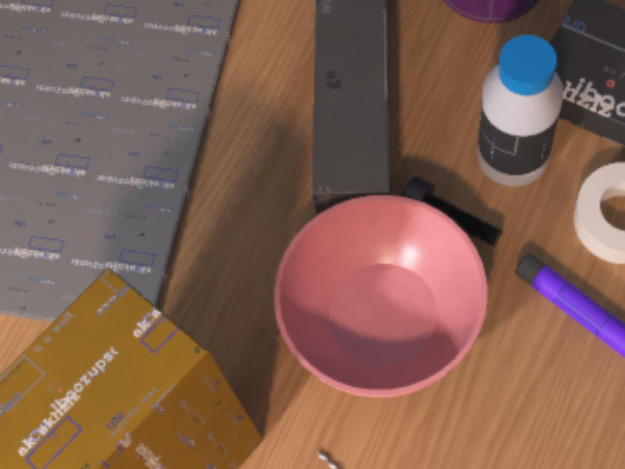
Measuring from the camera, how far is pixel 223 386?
1.658 feet

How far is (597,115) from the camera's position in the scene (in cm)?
65.3

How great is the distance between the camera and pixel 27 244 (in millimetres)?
669

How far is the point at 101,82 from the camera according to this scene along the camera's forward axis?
0.710m

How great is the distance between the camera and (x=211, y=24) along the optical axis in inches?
28.34

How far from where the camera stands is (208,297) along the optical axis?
25.76 inches

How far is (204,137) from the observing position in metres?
0.697
